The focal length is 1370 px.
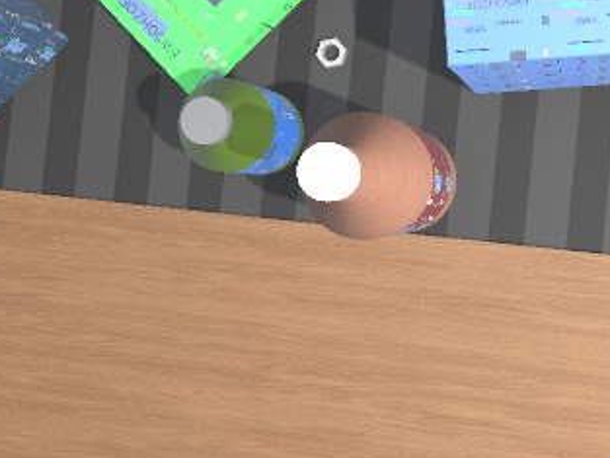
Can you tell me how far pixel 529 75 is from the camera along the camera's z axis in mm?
855

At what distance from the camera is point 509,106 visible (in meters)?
0.97

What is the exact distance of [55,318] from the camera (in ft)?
5.68

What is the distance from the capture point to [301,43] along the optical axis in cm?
100.4

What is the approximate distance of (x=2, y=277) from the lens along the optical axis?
1743 mm

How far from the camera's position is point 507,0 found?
0.76 m
